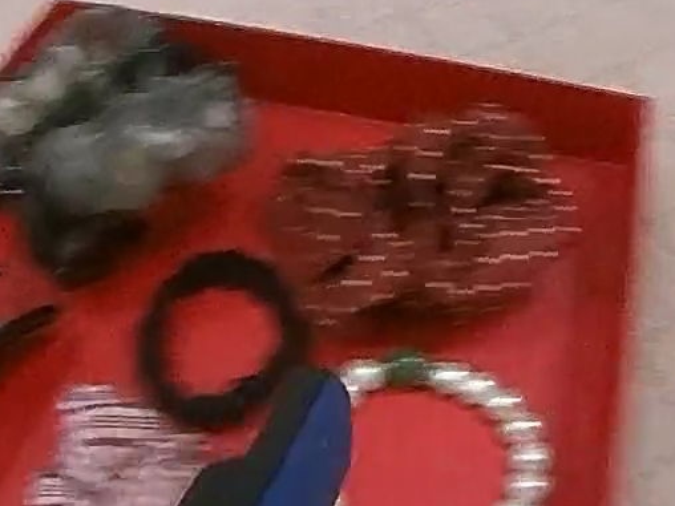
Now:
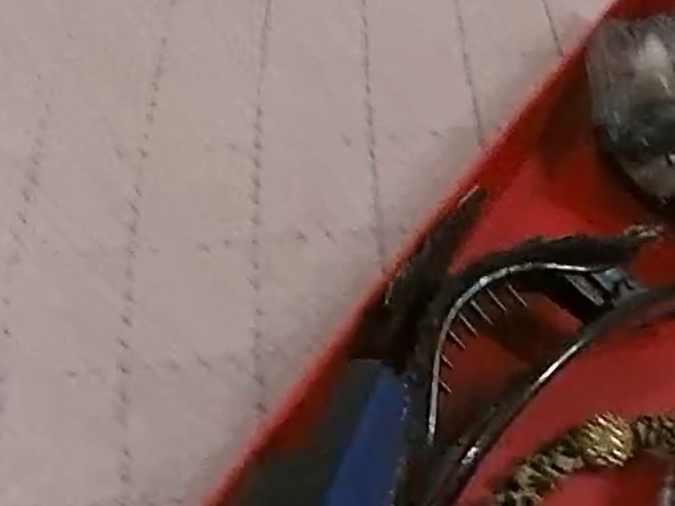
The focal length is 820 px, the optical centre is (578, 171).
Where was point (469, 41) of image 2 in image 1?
out of view
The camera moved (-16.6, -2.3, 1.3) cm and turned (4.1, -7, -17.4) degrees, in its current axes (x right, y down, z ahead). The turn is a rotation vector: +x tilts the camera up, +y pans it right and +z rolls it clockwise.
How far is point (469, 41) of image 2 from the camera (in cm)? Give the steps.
Match in image 1: out of view, so can't triangulate
Depth by eye ≈ 27.7 cm
